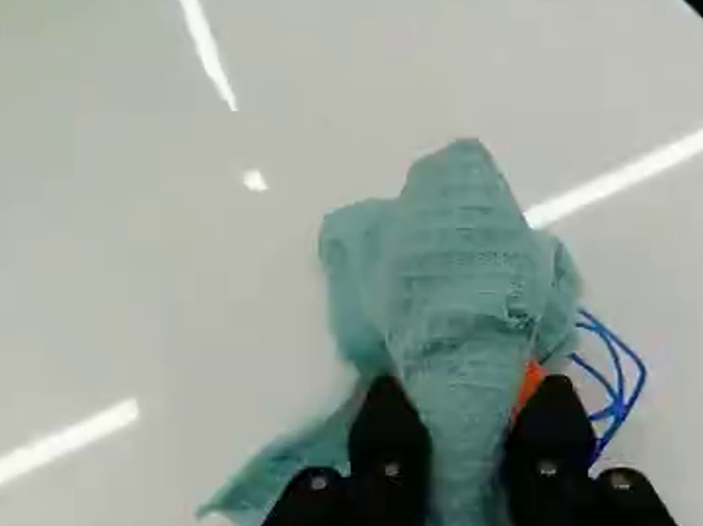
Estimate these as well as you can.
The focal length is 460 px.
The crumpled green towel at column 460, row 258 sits 5.7 in from the camera.
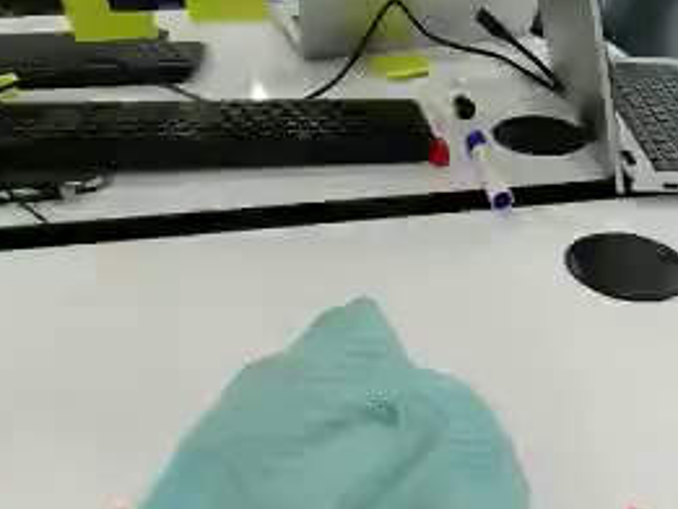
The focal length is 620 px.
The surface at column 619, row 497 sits 11.5 in from the camera.
